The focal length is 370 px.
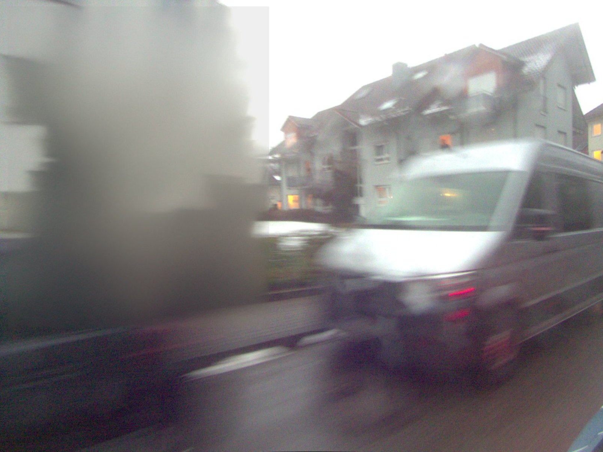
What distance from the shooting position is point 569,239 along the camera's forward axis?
4.44m

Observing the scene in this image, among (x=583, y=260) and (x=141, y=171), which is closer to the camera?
(x=583, y=260)

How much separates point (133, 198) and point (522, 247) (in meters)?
8.80

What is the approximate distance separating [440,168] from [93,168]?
26.3ft

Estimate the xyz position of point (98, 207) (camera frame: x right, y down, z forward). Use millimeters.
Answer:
(-4854, -426, 9143)

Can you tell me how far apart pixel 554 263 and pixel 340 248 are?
238 cm

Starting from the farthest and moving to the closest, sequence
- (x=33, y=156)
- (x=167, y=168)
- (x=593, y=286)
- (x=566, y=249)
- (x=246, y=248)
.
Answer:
(x=167, y=168)
(x=33, y=156)
(x=246, y=248)
(x=593, y=286)
(x=566, y=249)

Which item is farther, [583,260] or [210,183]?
[210,183]

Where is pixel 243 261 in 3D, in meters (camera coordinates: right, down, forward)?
(-0.97, 0.57, 6.39)

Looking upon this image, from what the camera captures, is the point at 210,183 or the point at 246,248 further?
the point at 210,183

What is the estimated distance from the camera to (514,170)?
3.99 metres

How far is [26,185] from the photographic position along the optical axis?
834 cm

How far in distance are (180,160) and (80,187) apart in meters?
2.44

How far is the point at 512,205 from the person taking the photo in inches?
145

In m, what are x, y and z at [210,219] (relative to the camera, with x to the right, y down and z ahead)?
(-2.59, -0.18, 10.75)

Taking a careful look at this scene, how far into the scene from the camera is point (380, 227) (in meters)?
4.31

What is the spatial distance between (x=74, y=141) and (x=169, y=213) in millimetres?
2661

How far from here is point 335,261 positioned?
4.10 meters

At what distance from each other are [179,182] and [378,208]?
6.81 m

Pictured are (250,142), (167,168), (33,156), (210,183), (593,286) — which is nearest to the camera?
(593,286)

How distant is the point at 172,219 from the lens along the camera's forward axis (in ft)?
33.2

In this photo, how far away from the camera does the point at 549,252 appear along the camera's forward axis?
4.12 meters

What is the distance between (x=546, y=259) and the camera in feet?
12.0
